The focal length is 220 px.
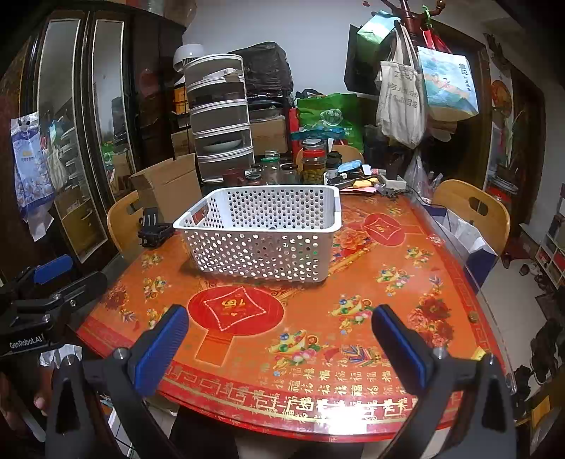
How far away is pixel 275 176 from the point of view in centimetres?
71.4

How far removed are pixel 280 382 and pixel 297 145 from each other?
1.23 m

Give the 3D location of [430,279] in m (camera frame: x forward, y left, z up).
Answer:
(0.359, -0.307, -0.075)

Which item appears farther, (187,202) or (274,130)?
(274,130)

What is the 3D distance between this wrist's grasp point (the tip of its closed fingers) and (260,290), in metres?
0.27

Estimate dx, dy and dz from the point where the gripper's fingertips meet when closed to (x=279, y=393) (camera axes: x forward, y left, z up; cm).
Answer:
(10.2, 0.2, -15.8)

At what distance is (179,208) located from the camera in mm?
685

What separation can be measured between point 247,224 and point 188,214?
17.9 cm

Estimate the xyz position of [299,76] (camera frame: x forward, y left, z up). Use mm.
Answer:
(1194, -141, 1168)

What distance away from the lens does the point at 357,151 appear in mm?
1088

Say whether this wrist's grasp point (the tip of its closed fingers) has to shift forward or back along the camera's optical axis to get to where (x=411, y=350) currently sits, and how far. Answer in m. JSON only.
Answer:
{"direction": "back", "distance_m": 0.062}

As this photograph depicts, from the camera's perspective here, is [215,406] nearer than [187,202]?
Yes

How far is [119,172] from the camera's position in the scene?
1.41 m

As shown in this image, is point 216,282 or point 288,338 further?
point 216,282

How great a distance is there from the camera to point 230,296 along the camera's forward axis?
38.7cm

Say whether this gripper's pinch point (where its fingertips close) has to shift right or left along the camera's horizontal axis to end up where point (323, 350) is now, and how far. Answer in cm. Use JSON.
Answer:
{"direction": "right", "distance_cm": 6.2}

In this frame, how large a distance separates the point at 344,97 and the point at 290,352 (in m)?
1.27

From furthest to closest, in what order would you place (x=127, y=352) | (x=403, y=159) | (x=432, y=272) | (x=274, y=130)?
(x=274, y=130) → (x=403, y=159) → (x=432, y=272) → (x=127, y=352)

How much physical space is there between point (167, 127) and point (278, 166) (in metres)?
0.98

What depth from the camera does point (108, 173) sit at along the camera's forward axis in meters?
1.48

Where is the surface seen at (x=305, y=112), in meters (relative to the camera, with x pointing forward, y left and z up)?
(1.150, -0.155, 0.798)

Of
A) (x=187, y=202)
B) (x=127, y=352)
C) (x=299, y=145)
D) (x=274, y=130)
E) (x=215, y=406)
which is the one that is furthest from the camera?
(x=299, y=145)

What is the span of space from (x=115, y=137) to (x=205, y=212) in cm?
167.2

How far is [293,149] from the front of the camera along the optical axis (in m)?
1.22

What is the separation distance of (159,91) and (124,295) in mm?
1313

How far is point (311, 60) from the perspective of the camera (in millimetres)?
1114

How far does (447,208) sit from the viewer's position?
0.65 m
